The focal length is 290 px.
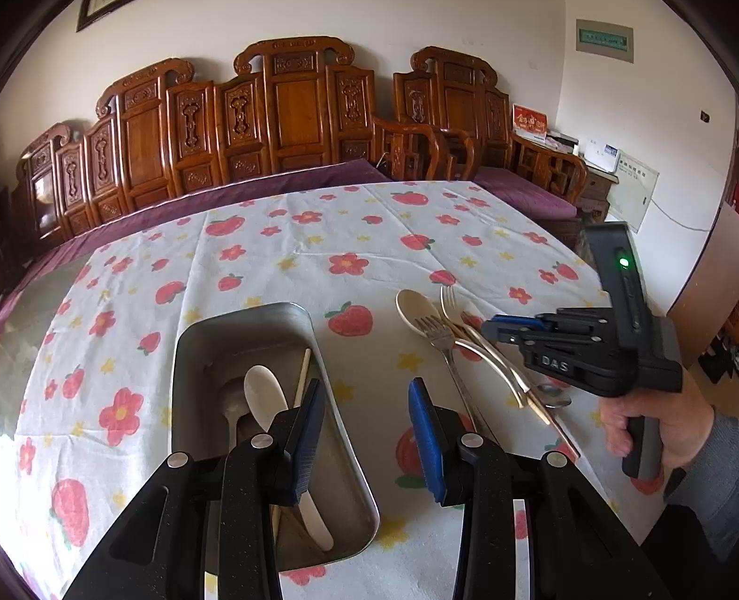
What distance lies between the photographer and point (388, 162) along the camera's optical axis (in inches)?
41.90

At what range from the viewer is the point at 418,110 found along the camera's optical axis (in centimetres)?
116.4

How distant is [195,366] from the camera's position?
0.229 meters

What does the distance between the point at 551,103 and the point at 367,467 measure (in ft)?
7.323

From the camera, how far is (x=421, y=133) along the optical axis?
0.778 metres

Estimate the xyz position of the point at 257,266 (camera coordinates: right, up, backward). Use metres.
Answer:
(-0.159, 0.048, -0.387)

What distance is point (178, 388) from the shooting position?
0.598ft

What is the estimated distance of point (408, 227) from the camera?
48.5cm

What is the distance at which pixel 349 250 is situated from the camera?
422mm

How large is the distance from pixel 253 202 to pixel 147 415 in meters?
0.494

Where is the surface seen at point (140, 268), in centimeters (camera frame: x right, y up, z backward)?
(-40.4, 6.3, -39.0)

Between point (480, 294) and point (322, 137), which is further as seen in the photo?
point (322, 137)

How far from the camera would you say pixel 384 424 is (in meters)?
0.224

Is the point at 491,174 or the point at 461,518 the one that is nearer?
the point at 461,518

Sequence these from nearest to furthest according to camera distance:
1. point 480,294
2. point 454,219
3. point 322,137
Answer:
point 480,294 → point 454,219 → point 322,137

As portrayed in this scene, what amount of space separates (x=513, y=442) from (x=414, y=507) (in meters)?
0.104

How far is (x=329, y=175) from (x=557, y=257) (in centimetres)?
86.4
